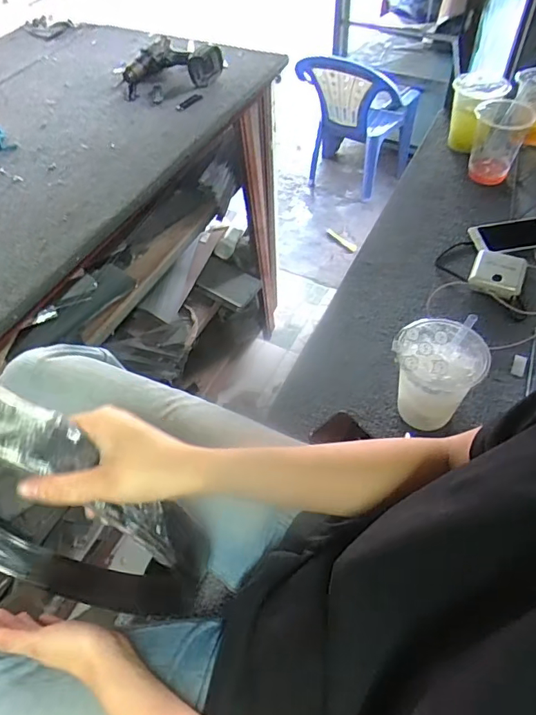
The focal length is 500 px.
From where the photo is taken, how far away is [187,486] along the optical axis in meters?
0.370

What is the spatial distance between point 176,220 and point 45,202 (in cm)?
40.2

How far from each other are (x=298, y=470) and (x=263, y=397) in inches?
67.71

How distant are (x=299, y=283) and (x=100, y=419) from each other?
2.170 meters

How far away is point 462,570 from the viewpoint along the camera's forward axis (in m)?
0.285

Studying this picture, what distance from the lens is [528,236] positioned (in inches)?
40.11

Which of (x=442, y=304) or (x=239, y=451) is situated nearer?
(x=239, y=451)

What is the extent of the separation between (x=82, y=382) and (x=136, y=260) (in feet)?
2.602

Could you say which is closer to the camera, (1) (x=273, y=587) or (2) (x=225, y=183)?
(1) (x=273, y=587)

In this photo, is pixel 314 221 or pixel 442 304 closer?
pixel 442 304

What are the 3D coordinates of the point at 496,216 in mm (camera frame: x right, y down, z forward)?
(485, -300, 1058)

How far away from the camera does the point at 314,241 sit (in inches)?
107.56

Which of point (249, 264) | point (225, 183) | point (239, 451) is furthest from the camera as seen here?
point (249, 264)

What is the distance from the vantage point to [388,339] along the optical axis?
858mm

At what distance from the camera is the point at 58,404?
496 mm

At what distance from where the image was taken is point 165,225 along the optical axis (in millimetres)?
1329

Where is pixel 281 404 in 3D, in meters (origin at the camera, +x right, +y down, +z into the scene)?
(0.022, 0.074, 0.789)

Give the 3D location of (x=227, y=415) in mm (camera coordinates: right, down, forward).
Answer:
(-45, 64, 548)

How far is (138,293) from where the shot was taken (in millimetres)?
1209

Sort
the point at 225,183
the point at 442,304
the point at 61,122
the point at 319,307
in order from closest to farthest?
the point at 442,304
the point at 61,122
the point at 225,183
the point at 319,307

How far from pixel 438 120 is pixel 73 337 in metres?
1.072

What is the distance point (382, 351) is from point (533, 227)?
485mm

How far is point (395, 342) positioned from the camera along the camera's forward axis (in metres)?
0.672
